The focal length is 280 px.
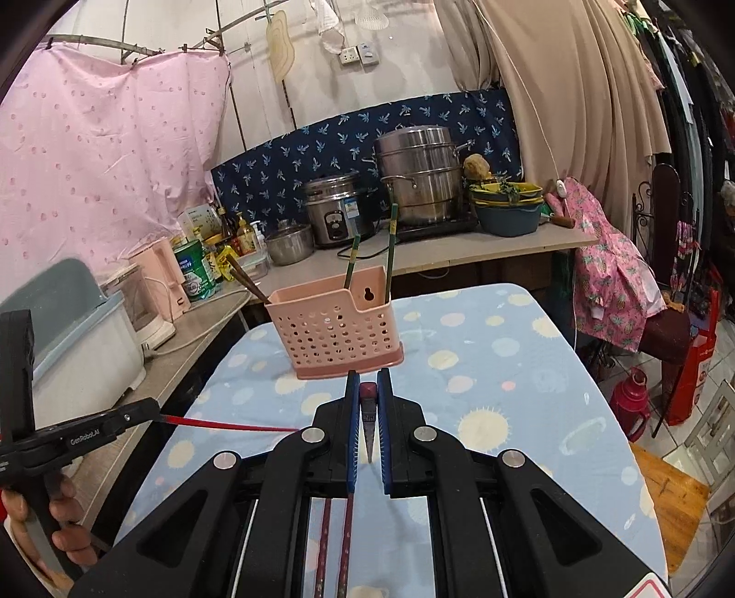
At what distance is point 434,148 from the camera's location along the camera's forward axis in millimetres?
757

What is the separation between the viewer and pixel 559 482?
0.654 ft

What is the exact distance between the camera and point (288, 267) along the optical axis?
0.97 meters

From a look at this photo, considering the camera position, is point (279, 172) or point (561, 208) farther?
point (279, 172)

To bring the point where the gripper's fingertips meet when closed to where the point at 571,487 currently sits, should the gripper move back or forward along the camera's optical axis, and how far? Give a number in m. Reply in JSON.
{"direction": "forward", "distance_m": 0.059}

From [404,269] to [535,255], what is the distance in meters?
0.44

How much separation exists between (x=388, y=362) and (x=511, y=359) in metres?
0.19

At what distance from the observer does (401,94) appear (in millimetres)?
1051

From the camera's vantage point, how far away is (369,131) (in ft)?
3.44

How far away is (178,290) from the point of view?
2.432 feet

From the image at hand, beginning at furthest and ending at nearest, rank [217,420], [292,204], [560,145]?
[292,204] > [560,145] > [217,420]

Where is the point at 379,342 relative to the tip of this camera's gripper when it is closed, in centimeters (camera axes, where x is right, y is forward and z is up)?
(1.4, 30.4, -1.5)

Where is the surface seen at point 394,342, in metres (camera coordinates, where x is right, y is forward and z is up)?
(0.038, 0.437, -0.052)

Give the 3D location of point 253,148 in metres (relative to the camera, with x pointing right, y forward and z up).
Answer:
(-0.541, 1.099, 0.747)

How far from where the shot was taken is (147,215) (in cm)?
75.9

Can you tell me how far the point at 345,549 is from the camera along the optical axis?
20.3 cm

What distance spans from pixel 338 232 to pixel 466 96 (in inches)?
33.09

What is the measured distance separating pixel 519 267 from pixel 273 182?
3.621 feet

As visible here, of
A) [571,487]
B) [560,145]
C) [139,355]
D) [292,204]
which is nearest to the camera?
[571,487]

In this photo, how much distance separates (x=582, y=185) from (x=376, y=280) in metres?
1.08

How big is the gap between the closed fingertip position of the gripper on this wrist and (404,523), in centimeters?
19.9

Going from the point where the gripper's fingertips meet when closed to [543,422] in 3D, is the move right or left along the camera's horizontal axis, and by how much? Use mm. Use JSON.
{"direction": "right", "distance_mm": 205}

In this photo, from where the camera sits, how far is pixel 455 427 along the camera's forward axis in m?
0.31

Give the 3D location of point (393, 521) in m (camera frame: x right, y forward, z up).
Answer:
(0.024, 0.225, -0.211)

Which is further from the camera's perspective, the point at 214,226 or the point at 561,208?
the point at 214,226

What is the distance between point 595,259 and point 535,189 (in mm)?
307
